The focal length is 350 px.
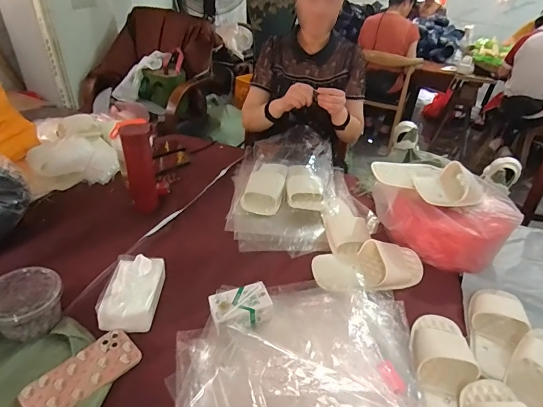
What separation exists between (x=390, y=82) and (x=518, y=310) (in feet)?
6.20

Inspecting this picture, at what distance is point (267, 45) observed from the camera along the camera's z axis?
1.21 metres

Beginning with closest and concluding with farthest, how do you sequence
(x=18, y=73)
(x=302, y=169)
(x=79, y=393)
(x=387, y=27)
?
(x=79, y=393) < (x=302, y=169) < (x=18, y=73) < (x=387, y=27)

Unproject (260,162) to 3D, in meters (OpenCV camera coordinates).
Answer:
(-0.032, -0.121, 1.058)

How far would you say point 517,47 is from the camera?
75.31 inches

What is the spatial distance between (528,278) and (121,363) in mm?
855

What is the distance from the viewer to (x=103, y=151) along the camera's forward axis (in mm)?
1007

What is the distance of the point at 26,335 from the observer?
58.3cm

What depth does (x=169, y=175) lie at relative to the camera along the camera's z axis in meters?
1.02

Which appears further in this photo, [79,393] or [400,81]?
[400,81]

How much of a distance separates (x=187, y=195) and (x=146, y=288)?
369 mm

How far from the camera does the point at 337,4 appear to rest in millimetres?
1058

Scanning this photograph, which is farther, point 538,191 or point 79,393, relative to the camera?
point 538,191

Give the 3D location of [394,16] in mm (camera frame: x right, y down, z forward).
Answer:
(714, -1086, 2061)

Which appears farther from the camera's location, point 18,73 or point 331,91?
point 18,73

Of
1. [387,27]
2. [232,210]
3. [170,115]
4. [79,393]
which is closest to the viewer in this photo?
[79,393]

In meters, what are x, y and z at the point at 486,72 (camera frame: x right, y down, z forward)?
(1.394, -0.849, 2.273)

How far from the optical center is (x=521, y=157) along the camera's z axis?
2123 mm

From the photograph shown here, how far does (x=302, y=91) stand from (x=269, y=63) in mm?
267

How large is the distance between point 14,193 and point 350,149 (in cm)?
197.6

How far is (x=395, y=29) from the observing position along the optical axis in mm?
2093

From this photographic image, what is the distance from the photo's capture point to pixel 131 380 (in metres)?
0.57

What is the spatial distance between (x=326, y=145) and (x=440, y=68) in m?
1.69
